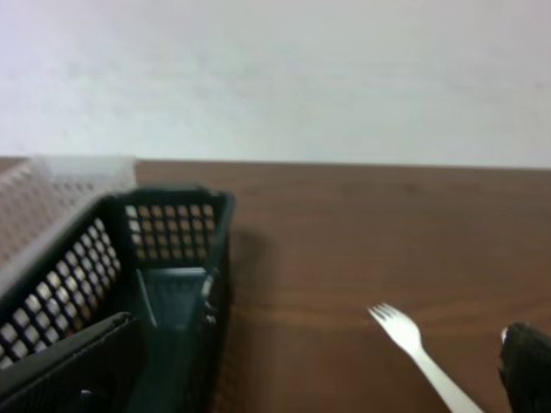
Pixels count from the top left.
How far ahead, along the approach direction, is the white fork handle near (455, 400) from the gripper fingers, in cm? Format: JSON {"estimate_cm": 11.4}
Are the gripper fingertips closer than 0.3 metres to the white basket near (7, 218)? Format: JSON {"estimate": false}
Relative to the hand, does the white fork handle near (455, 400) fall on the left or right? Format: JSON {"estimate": "right"}
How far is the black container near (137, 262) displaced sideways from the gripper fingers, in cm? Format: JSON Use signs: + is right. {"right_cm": -18.7}
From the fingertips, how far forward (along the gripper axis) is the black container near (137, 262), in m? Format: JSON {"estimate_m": 0.254}
